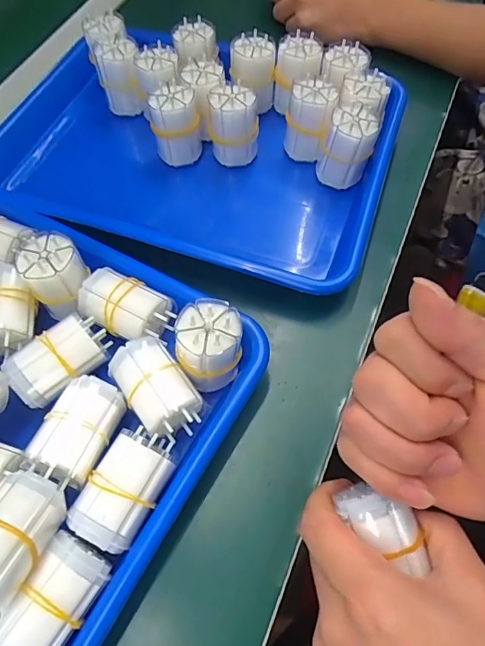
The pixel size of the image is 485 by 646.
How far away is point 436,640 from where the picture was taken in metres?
0.185

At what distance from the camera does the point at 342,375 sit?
12.83 inches

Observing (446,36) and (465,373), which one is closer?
(465,373)

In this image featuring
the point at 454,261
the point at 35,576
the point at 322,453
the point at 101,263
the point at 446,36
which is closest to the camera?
the point at 35,576

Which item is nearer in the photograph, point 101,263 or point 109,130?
point 101,263

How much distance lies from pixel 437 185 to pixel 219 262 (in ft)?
1.615

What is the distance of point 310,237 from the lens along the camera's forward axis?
375mm

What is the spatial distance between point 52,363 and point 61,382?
0.044ft

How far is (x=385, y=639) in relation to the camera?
0.615ft

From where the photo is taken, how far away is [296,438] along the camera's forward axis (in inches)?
11.88

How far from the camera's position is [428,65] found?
0.473 m

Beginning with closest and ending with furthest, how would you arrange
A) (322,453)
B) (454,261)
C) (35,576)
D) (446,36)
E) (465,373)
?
1. (465,373)
2. (35,576)
3. (322,453)
4. (446,36)
5. (454,261)

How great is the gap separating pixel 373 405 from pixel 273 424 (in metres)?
0.107

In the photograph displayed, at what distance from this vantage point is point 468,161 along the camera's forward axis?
0.679 metres

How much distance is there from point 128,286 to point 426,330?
197mm

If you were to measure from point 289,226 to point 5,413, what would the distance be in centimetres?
24.9

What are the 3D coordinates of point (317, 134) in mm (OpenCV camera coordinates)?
(62, -156, 387)

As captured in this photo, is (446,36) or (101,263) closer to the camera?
(101,263)

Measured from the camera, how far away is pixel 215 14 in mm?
597

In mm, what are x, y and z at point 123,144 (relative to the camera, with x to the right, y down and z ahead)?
(-121, -182, 476)

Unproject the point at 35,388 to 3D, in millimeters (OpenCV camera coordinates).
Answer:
(-128, 41, 288)

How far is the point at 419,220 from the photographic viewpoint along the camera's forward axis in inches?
28.23
